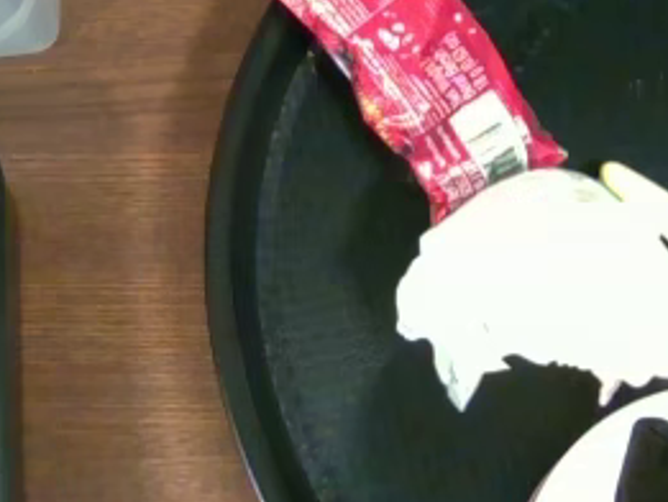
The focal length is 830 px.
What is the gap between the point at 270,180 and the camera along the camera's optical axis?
0.286 meters

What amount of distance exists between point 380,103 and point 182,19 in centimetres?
8.6

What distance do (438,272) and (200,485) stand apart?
10.2 cm

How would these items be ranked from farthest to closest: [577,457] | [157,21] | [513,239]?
1. [157,21]
2. [513,239]
3. [577,457]

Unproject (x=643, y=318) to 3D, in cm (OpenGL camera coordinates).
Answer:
(9.1, -1.9, -26.4)

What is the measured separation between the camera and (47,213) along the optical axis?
286mm

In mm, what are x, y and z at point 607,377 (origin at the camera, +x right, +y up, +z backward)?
(81, -37, -266)

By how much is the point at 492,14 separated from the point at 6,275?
0.650 ft

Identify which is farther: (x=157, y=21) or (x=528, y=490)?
(x=157, y=21)

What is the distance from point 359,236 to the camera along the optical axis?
0.288 metres

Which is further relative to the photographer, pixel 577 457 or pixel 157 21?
pixel 157 21

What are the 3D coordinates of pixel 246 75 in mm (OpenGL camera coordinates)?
(-30, 60, -279)

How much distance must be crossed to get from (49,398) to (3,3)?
0.131 meters

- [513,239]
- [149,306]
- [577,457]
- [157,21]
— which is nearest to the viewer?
[577,457]

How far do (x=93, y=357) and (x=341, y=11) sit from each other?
14.2 centimetres

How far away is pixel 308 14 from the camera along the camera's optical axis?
0.273 meters

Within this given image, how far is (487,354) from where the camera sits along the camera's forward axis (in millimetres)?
263

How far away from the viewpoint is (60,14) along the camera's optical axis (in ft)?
0.962

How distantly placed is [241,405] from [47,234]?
0.306 feet

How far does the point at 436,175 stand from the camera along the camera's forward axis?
0.275m

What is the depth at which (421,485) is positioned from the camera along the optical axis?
27.4 cm

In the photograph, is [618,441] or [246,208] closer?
[618,441]

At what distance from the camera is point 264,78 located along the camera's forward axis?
28.0 cm
